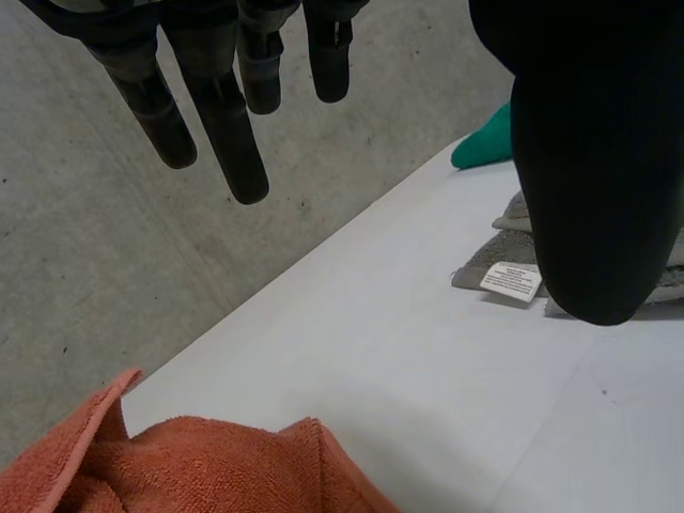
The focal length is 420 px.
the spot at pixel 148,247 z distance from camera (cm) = 61.5
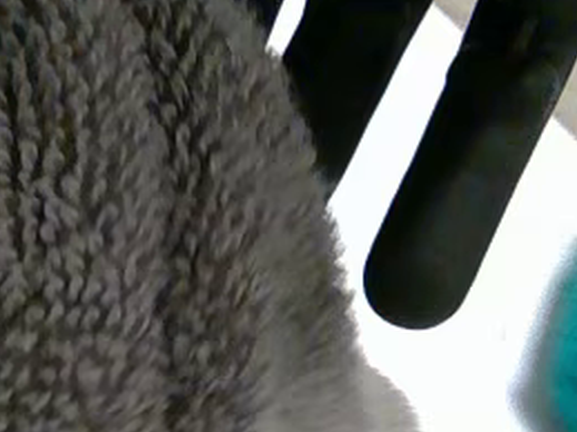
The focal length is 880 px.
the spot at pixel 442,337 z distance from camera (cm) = 31.8
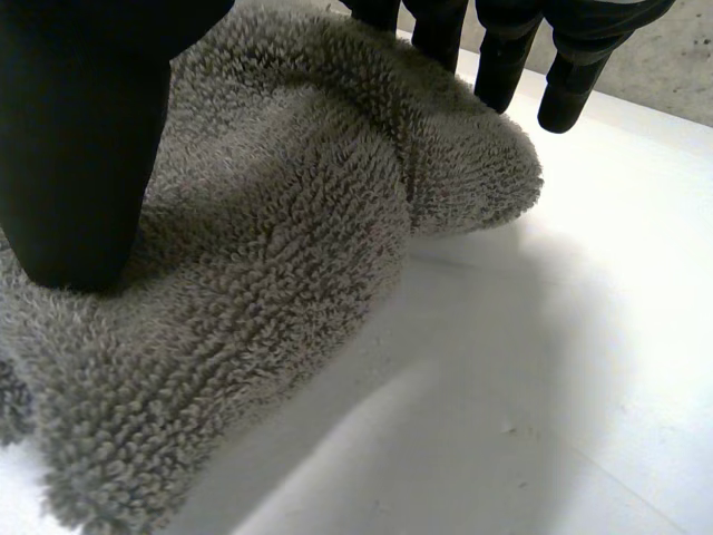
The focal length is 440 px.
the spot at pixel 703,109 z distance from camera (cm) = 49.5
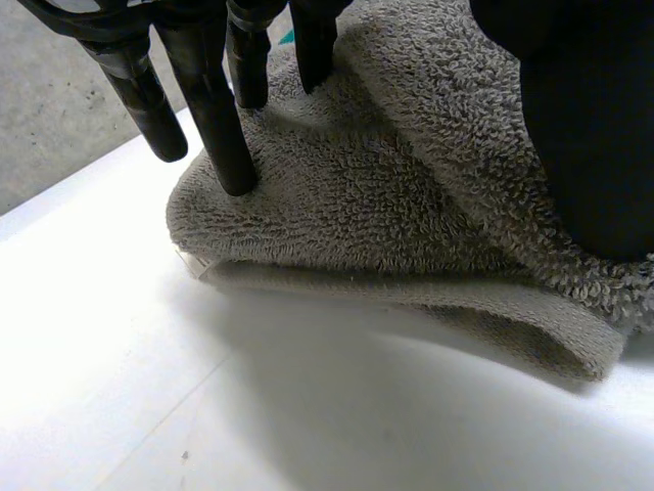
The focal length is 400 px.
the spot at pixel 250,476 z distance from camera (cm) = 10.6
